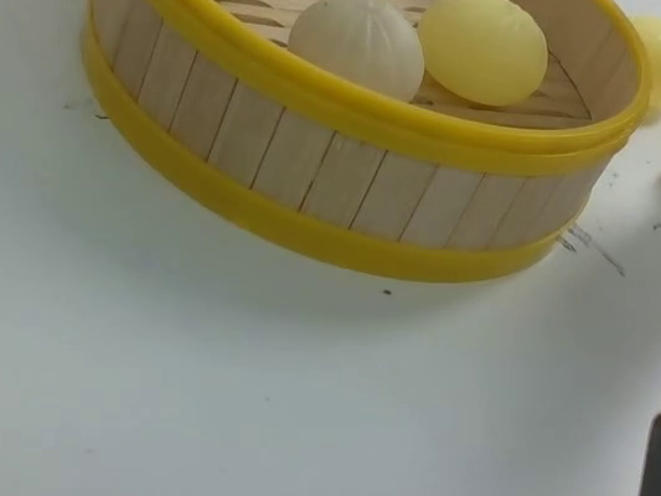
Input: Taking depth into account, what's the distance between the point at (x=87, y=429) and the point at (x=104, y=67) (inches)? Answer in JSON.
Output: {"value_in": 6.2}
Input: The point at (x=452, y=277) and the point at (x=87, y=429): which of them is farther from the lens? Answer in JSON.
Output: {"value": "point at (x=452, y=277)"}
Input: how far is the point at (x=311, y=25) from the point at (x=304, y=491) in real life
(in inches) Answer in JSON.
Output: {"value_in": 6.7}
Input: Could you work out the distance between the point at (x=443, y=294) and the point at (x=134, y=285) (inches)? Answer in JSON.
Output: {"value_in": 4.5}
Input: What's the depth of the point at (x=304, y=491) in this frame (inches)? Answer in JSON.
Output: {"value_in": 12.3}
